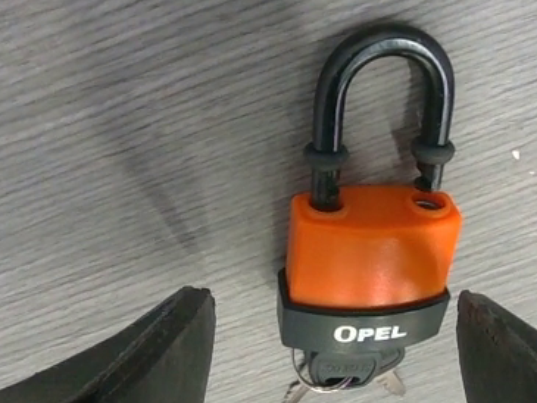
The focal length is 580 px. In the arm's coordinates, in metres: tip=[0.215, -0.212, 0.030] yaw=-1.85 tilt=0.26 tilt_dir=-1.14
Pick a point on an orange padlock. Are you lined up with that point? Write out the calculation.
Orange padlock: pixel (370, 241)
Spot straight below the gripper: (335, 303)
Gap right in the image ≈ 0.009 m
Gap up in the image ≈ 0.019 m
Image right, in the arm's axes = (cos(yaw), sin(yaw)) = (cos(-1.85), sin(-1.85)) = (-0.276, -0.961)
Image up, in the arm's axes = (-sin(yaw), cos(yaw)) = (0.961, -0.276)
Move = gap right · image right + gap up · image up = 0.009 · (-0.276, -0.961) + 0.019 · (0.961, -0.276) = (0.016, -0.014) m
Goal = tip + move = (0.215, -0.212) + (0.016, -0.014) = (0.231, -0.226) m
Length of the move = √(0.016² + (-0.014)²) = 0.021 m
Lined up (within 0.02 m)? 0.021 ≥ 0.02, so no
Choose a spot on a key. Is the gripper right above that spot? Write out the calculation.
Key: pixel (346, 384)
Spot straight below the gripper: (335, 303)
Gap right in the image ≈ 0.004 m
Gap up in the image ≈ -0.040 m
Image right, in the arm's axes = (cos(yaw), sin(yaw)) = (cos(-1.85), sin(-1.85)) = (-0.276, -0.961)
Image up, in the arm's axes = (-sin(yaw), cos(yaw)) = (0.961, -0.276)
Move = gap right · image right + gap up · image up = 0.004 · (-0.276, -0.961) + (-0.040) · (0.961, -0.276) = (-0.040, 0.007) m
Goal = tip + move = (0.215, -0.212) + (-0.040, 0.007) = (0.175, -0.205) m
Length of the move = √((-0.040)² + 0.007²) = 0.041 m
Lined up (within 0.02 m)? 0.041 ≥ 0.02, so no
